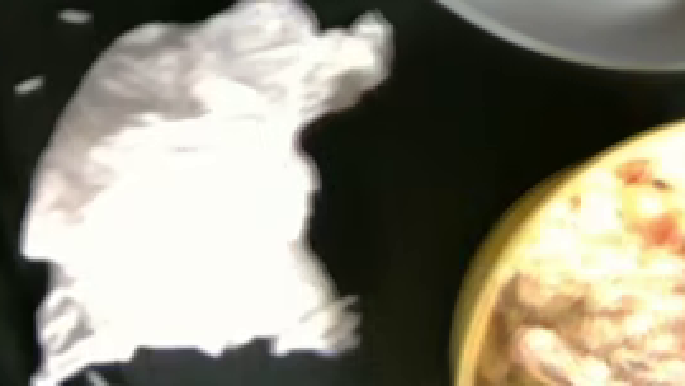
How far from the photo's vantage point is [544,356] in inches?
7.66

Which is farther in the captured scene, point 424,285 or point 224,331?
point 424,285

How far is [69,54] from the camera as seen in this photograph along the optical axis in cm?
19.8

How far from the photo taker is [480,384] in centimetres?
19.7

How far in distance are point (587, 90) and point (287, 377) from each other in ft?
0.352

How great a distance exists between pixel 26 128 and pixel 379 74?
0.088m

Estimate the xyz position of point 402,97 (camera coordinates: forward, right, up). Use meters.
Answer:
(0.210, 0.015, 0.024)

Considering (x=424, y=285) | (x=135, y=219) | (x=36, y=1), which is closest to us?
(x=135, y=219)

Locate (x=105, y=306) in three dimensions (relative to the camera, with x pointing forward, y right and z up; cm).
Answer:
(18.8, -5.5, -2.6)

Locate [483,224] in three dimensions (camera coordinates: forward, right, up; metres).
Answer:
(0.216, 0.036, -0.008)

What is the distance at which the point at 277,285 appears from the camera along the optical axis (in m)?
0.189

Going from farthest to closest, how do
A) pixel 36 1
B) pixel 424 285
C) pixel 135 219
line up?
pixel 424 285
pixel 36 1
pixel 135 219

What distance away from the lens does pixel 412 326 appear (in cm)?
21.7

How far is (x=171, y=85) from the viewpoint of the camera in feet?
0.565

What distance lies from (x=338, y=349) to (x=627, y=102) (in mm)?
99

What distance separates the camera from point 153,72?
0.174 m

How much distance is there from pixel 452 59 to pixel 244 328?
0.279 feet

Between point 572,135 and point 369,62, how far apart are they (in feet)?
0.188

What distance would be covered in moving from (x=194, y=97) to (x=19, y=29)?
5.7cm

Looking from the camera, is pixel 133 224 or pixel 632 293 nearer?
pixel 133 224

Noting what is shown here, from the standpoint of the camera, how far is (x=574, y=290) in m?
0.206

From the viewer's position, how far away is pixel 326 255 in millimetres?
212

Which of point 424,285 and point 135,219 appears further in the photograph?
point 424,285
